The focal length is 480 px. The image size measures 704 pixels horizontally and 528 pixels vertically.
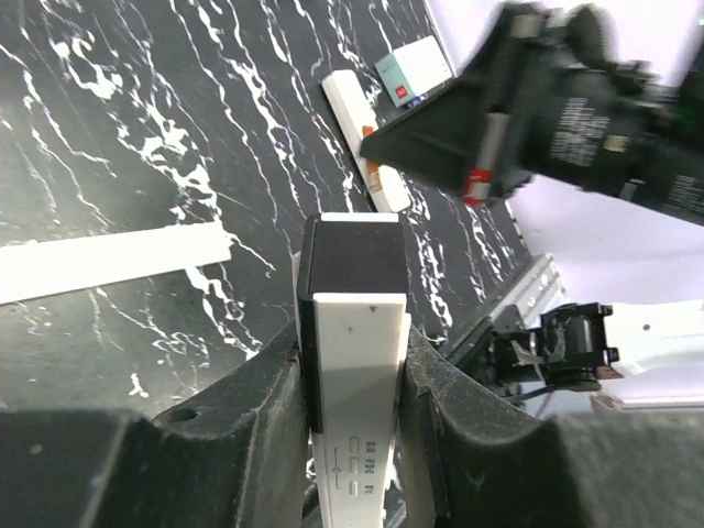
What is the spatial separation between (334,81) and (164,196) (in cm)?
22.1

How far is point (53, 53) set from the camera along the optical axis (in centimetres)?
29.6

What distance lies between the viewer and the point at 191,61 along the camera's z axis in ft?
1.214

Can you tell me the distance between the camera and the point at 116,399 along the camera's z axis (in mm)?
274

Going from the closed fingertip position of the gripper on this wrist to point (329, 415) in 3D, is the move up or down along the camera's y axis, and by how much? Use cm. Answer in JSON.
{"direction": "down", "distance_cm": 1.8}

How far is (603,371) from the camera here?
1.541 ft

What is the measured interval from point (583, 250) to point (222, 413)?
79.1 centimetres

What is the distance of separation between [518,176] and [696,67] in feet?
0.306

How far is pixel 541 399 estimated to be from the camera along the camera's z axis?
619 mm

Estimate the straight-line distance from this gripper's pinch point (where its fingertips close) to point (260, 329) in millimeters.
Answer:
219

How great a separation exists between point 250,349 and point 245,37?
0.271 metres

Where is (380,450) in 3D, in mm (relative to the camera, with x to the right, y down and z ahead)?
(8, 51, 130)

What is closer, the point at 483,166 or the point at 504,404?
the point at 504,404

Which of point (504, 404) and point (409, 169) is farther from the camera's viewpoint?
point (409, 169)

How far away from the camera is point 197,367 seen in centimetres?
31.3

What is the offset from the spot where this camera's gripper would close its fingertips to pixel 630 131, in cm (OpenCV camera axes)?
(12.8, -8.0, 6.6)

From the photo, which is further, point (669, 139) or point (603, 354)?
point (603, 354)

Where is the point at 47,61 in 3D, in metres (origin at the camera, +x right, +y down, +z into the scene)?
(-0.186, -0.124, 0.293)

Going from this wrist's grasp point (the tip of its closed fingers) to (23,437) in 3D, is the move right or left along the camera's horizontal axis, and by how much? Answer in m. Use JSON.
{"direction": "left", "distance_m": 0.023}

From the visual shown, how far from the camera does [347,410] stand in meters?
0.116

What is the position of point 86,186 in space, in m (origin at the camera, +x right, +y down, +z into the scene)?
(-0.161, -0.047, 0.291)

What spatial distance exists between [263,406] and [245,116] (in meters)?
0.358

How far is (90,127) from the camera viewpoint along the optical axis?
302mm

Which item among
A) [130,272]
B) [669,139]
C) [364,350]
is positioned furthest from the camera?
[130,272]

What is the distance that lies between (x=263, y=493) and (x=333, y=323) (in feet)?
0.126

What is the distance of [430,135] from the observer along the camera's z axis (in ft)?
0.917

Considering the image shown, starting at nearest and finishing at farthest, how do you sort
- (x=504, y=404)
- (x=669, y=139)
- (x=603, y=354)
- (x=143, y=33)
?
(x=504, y=404)
(x=669, y=139)
(x=143, y=33)
(x=603, y=354)
